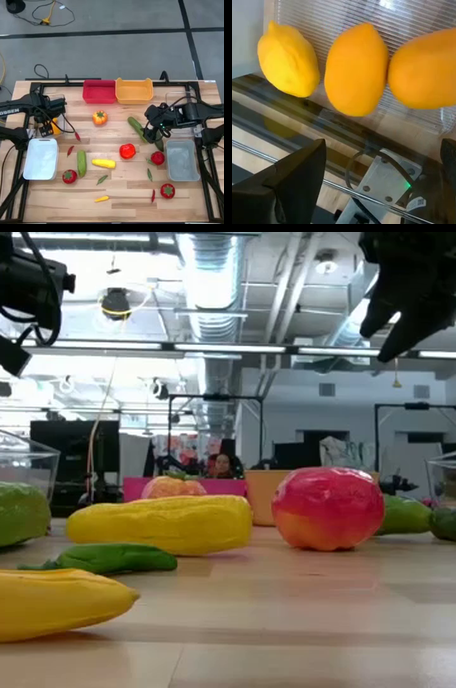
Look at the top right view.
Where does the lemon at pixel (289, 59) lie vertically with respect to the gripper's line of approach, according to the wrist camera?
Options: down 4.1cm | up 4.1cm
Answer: up 4.1cm
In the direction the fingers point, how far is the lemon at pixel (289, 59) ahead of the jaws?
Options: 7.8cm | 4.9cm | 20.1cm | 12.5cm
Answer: 7.8cm
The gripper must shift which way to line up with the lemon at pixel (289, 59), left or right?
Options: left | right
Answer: left
